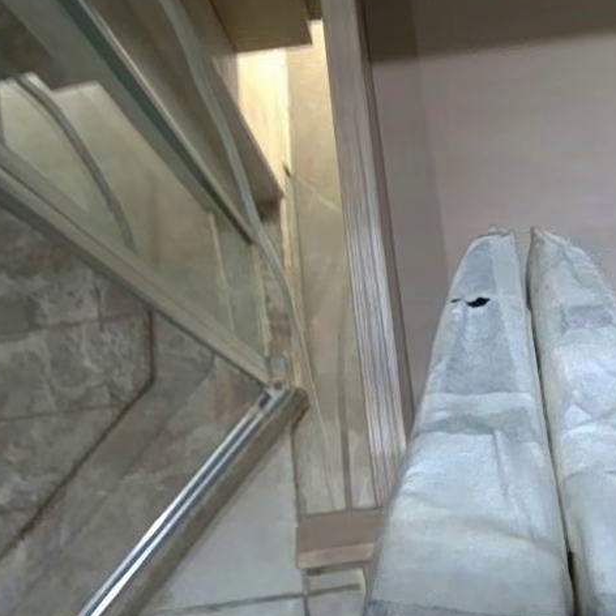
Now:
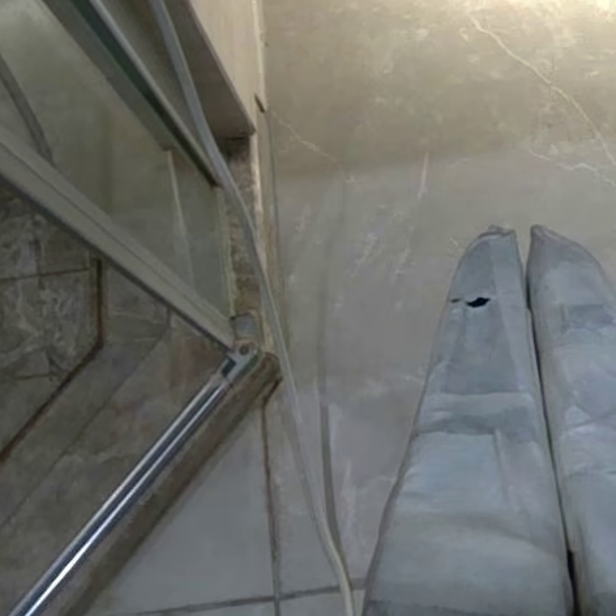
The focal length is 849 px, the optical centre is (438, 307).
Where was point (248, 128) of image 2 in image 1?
[278, 193]
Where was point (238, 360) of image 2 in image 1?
[272, 395]
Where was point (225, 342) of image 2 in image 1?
[261, 379]
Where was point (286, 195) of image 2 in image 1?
[310, 248]
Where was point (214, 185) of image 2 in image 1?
[250, 243]
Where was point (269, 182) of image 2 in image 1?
[295, 237]
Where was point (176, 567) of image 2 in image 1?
[220, 569]
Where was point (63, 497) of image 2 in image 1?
[126, 511]
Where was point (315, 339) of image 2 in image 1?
[335, 374]
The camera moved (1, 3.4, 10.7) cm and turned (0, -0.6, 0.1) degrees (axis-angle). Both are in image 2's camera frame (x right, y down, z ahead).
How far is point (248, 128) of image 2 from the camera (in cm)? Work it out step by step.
Same point in image 1: (278, 193)
Lens distortion: small
Without the rotation = (278, 193) rotated by (0, 0.6, -0.1) degrees = (287, 193)
Parallax in y = 193 − 128 = 65 px
Pixels from centre = 193 − 307 = -114 px
Depth = (focal length × move down − pixels from centre × move ahead) / parallax = (849 × 3.4 − (-114) × 10.7) / 65 = (2886.6 − (-1219.8)) / 65 = 4106.4 / 65 = 63.2 cm
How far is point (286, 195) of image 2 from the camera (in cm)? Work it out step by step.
Same point in image 1: (310, 248)
Lens distortion: small
Without the rotation = (310, 248) rotated by (0, 0.6, -0.1) degrees = (319, 248)
Parallax in y = 248 − 195 = 53 px
Pixels from centre = 248 − 307 = -59 px
Depth = (focal length × move down − pixels from centre × move ahead) / parallax = (849 × 3.4 − (-59) × 10.7) / 53 = (2886.6 − (-631.3)) / 53 = 3517.9 / 53 = 66.4 cm
